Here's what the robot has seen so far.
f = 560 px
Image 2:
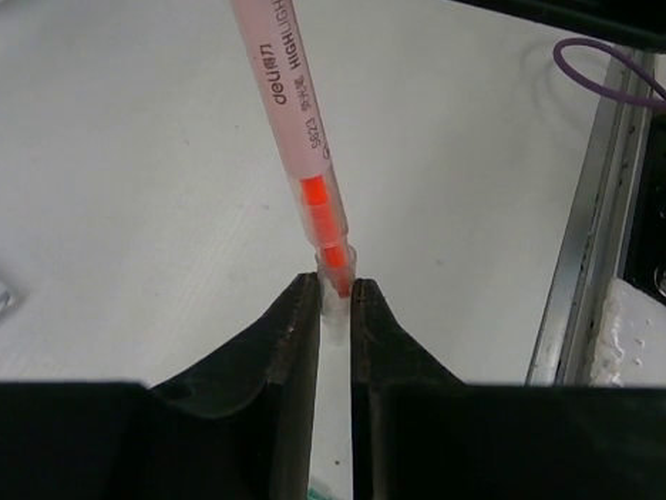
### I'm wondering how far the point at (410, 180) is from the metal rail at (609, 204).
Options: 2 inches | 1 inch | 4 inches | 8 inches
8 inches

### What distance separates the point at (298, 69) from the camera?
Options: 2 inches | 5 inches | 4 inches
4 inches

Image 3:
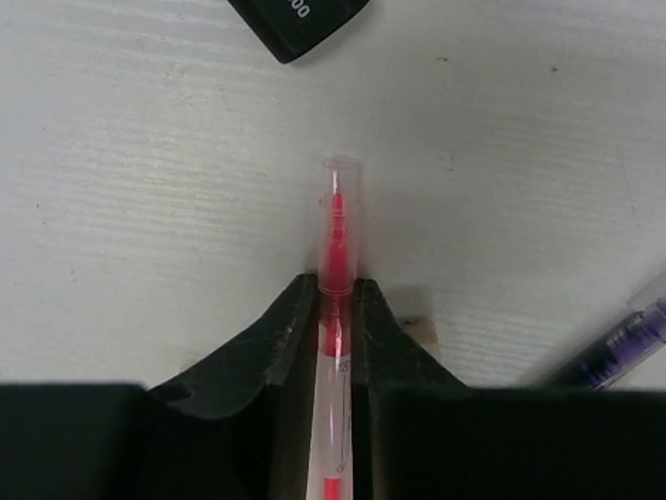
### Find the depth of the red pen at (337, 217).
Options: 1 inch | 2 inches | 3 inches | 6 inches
6 inches

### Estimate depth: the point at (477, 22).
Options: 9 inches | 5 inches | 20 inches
5 inches

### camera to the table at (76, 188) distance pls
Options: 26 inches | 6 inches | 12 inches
6 inches

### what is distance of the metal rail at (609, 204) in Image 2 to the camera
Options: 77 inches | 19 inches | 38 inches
19 inches

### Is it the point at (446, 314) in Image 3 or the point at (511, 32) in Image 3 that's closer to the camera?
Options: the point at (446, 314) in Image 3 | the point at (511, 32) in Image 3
the point at (511, 32) in Image 3

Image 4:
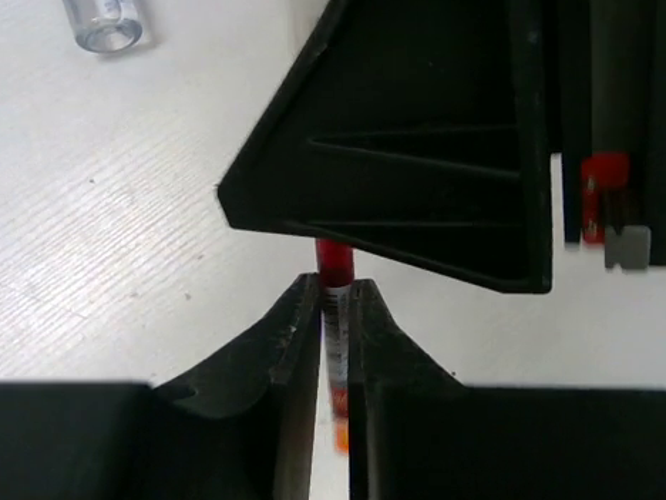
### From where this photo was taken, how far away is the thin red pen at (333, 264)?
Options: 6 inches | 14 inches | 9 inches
6 inches

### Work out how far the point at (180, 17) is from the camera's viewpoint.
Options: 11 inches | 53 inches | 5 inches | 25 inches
11 inches

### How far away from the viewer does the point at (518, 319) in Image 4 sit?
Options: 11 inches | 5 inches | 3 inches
11 inches

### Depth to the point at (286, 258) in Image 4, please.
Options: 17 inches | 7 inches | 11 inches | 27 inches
11 inches

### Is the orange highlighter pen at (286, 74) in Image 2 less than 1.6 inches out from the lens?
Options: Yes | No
No

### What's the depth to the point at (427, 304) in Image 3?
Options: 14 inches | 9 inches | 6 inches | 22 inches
6 inches

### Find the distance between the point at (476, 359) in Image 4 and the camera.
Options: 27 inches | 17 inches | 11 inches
11 inches

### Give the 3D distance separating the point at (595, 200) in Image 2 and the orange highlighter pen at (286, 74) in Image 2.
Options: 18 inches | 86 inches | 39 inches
18 inches

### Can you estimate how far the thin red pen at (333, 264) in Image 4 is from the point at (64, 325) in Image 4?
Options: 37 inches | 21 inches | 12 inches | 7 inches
7 inches

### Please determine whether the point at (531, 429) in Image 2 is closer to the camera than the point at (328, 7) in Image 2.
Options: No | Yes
Yes

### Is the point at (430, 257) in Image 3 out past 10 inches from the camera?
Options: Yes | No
No

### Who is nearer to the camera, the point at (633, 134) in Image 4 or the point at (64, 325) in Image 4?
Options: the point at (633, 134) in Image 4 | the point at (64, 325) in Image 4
the point at (633, 134) in Image 4

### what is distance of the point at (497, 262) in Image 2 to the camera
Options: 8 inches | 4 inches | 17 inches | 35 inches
17 inches

